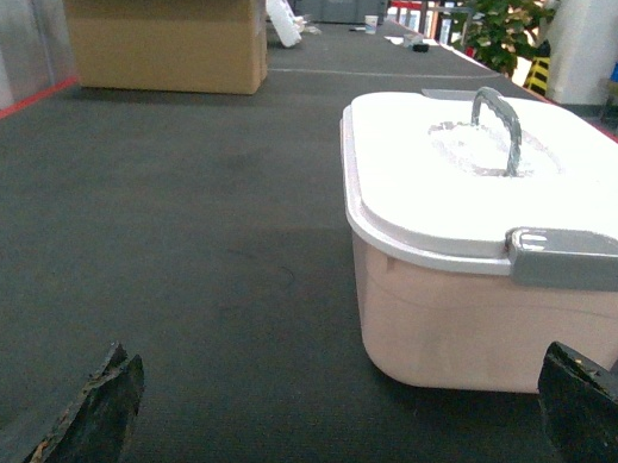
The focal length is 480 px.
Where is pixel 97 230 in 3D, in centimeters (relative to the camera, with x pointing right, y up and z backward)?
(-26.4, 0.2, -58.5)

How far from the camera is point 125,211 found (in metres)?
0.633

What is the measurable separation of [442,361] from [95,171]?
0.627 meters

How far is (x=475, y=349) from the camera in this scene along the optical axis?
331mm

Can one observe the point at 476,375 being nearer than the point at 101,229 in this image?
Yes

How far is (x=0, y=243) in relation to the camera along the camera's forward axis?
1.792 ft

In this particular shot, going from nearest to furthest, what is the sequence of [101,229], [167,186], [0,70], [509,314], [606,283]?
[606,283], [509,314], [101,229], [167,186], [0,70]

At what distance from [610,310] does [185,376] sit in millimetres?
311

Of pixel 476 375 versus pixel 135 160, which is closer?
pixel 476 375

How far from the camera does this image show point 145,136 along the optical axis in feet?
2.993

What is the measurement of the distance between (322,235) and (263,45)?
0.939 m

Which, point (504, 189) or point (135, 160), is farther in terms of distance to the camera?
point (135, 160)

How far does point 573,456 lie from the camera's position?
8.9cm

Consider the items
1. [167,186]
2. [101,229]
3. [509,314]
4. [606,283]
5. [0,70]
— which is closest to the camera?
[606,283]

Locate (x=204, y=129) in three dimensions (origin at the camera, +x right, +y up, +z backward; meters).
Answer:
(-0.211, 0.206, -0.963)

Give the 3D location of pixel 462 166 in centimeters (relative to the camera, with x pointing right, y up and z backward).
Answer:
(11.6, 5.0, -36.7)

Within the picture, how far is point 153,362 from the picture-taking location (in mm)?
390

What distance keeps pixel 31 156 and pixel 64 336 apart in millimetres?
512

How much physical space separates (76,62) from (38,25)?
0.143 metres

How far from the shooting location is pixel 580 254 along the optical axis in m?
0.258

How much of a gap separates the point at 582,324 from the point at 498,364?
0.203 feet

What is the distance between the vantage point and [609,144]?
420mm

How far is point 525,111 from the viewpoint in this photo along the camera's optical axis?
505 millimetres
